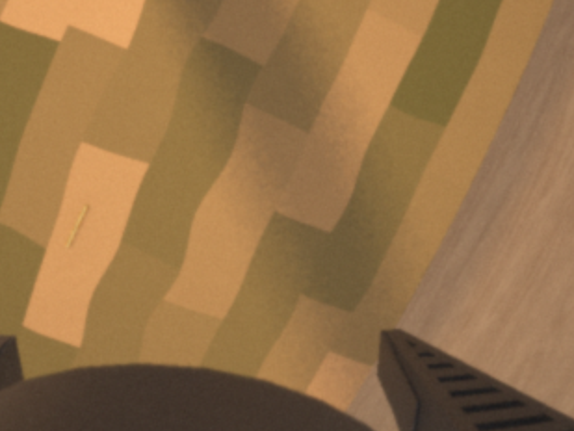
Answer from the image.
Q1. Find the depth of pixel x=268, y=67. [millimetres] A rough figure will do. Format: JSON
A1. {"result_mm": 377}

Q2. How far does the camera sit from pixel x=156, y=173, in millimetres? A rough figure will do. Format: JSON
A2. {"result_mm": 387}

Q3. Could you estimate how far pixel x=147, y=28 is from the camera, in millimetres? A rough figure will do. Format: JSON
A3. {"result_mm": 361}

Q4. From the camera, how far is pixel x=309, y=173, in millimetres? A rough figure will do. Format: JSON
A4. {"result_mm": 399}

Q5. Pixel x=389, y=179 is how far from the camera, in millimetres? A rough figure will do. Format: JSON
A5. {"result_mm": 406}

